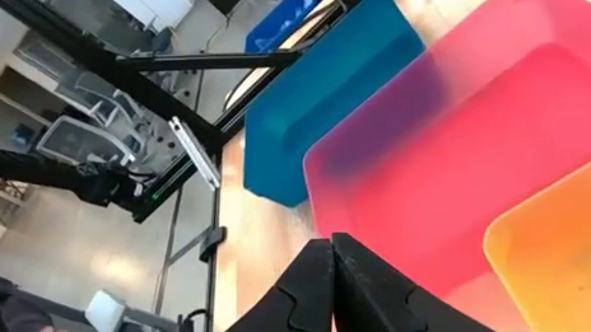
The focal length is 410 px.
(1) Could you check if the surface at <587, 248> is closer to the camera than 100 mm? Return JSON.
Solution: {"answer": false}
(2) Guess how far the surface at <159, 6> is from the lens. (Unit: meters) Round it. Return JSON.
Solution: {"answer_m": 4.68}
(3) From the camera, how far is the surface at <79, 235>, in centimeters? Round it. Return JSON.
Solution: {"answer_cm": 380}
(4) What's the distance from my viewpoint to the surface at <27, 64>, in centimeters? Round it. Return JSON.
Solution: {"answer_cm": 431}
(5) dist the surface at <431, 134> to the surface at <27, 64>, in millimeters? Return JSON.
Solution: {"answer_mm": 5009}
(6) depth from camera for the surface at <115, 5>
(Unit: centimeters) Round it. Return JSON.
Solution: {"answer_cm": 467}
